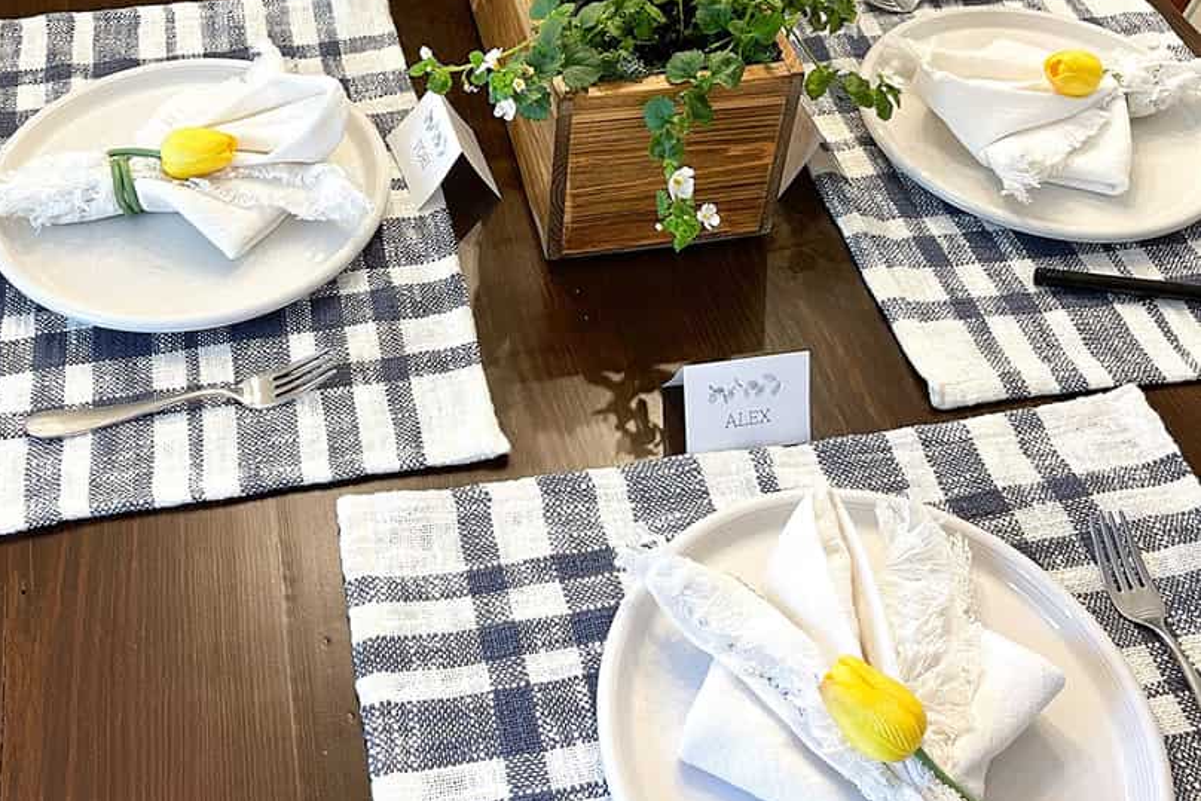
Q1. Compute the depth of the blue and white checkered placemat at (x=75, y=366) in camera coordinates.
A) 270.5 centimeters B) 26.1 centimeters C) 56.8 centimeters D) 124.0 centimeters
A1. D)

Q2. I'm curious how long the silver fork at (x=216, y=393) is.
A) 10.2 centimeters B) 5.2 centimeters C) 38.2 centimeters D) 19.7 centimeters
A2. D)

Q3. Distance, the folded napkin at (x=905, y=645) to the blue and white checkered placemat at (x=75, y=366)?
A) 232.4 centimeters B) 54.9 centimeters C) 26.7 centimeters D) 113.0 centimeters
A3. B)

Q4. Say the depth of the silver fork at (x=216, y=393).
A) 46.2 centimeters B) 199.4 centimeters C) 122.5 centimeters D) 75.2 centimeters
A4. C)

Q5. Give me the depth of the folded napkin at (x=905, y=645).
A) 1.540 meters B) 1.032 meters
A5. B)

